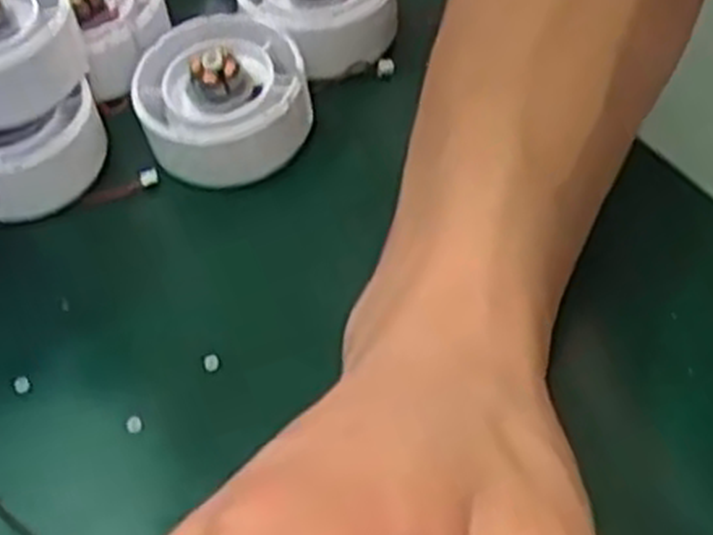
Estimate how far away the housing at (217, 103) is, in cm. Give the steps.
Opposite edges: (129, 100), (311, 100)
Physical span: about 5.8 cm
Span in pixels = 311 - 129 = 182 px
Focal length: about 990 px
Distance = focal length * physical span / span in pixels = 990 * 5.8 / 182 = 31.5 cm
